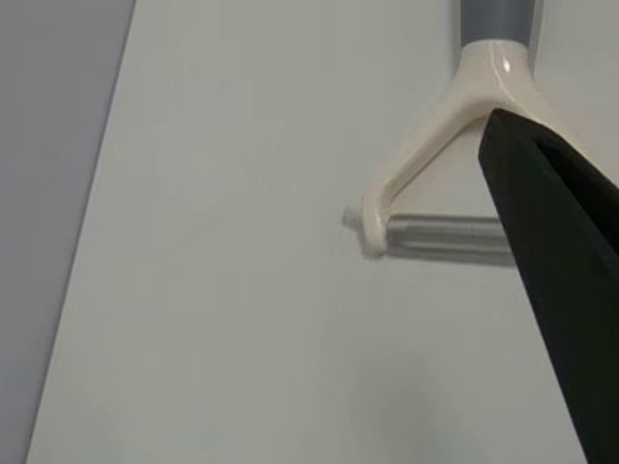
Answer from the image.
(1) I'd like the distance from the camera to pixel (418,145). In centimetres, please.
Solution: From the lens, pixel (418,145) is about 24.4 centimetres away.
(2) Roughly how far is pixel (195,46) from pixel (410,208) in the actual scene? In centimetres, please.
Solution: The Euclidean distance from pixel (195,46) to pixel (410,208) measures 10.8 centimetres.
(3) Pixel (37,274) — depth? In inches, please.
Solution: Measured from the camera, pixel (37,274) is 10.7 inches away.
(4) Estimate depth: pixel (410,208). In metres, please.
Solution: Pixel (410,208) sits 0.245 metres from the camera.
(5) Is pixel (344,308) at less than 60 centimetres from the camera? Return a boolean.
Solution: True
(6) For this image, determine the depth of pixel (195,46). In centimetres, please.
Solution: The depth of pixel (195,46) is 29.4 centimetres.
